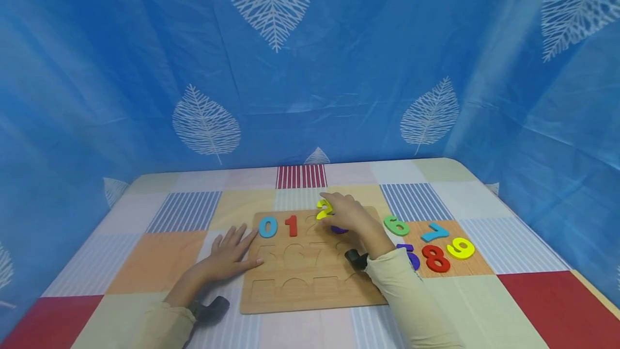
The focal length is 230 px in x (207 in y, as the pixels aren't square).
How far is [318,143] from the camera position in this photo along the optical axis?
0.694 m

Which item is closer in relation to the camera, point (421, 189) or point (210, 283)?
point (210, 283)

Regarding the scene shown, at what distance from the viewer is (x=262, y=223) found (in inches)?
20.75

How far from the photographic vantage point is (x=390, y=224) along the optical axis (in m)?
0.527

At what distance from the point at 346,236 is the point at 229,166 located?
16.42 inches

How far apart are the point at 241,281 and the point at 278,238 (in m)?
0.115

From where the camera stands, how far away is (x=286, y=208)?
0.573 meters

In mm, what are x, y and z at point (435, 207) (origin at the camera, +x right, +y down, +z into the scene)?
(321, 93, 573)

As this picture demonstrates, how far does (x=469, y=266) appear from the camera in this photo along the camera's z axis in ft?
1.460

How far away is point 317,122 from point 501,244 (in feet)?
1.748

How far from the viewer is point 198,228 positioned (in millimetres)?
525

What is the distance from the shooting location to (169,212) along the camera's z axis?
0.562 meters

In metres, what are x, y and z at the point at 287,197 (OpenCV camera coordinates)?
(-0.054, 0.067, 0.604)

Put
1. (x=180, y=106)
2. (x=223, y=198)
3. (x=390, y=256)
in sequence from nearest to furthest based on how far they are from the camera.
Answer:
(x=390, y=256) → (x=180, y=106) → (x=223, y=198)

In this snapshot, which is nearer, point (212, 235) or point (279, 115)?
point (212, 235)

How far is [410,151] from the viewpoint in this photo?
2.456 ft

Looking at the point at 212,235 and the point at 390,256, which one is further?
the point at 212,235

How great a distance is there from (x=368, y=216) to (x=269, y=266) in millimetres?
223

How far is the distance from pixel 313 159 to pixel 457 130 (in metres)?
0.443

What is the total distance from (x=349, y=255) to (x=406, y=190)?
0.304 metres

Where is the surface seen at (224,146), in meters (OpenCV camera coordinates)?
(-0.237, -0.088, 0.644)

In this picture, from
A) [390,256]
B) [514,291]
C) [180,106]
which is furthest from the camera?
[180,106]

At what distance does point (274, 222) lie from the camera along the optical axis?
529 millimetres
